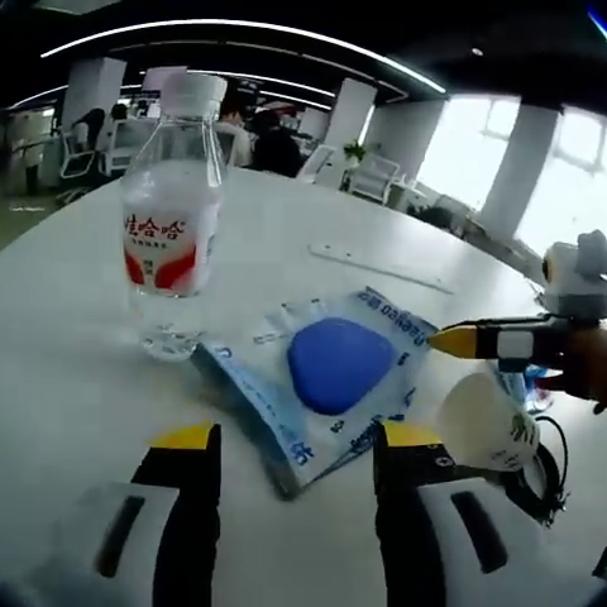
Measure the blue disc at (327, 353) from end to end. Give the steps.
Physical span ≈ 7.1 cm
Opposite edges: (303, 329), (367, 393)
Apparent span = √((367 - 303)² + (393 - 329)²) = 91 px
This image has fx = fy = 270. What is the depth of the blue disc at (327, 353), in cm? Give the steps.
Distance from the camera = focal length · physical span / apparent span = 270 · 7.1 / 91 = 21.1 cm
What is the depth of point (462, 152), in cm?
260.8
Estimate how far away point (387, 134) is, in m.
4.363
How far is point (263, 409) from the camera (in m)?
0.143
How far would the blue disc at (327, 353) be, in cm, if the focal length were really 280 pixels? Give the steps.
Distance from the camera = focal length · physical span / apparent span = 280 · 7.1 / 91 = 21.8 cm
